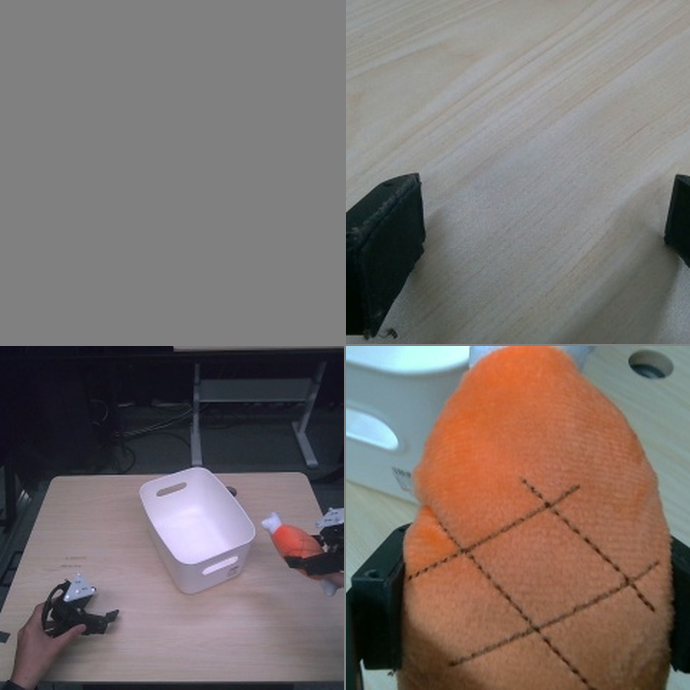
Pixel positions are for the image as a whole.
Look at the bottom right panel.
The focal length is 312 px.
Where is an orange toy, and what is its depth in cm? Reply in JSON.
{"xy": [537, 524], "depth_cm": 6.6}
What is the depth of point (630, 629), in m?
0.066
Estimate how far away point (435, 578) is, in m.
0.070
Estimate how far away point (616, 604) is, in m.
0.065
